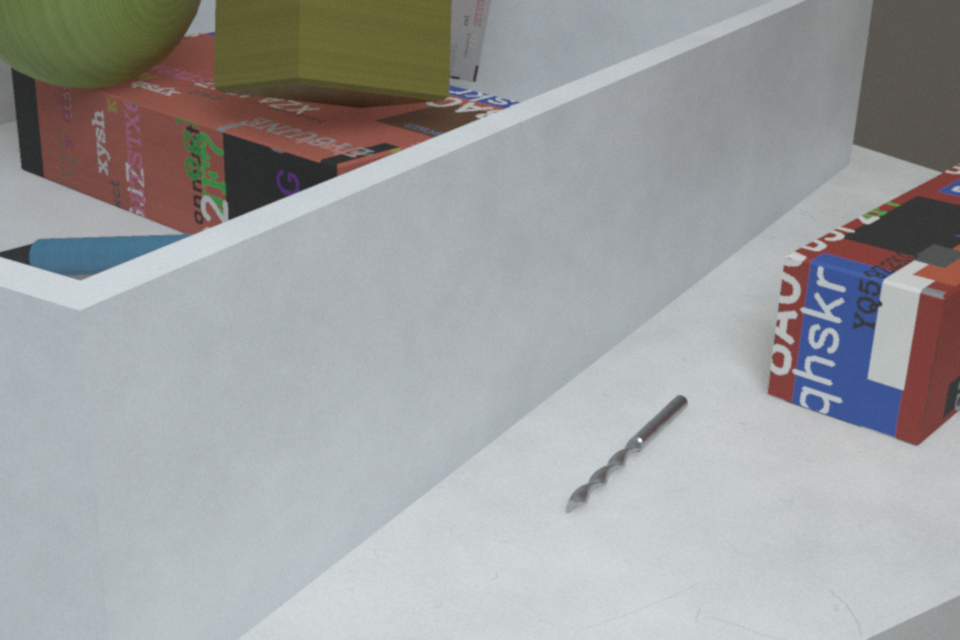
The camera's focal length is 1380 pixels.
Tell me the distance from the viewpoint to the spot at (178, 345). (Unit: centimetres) 22
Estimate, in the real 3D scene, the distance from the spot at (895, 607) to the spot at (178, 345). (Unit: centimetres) 15
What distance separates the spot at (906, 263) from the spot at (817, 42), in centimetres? 16
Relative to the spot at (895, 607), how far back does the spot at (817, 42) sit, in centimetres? 21
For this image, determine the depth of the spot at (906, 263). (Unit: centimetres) 33
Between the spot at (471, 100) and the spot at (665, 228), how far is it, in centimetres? 9
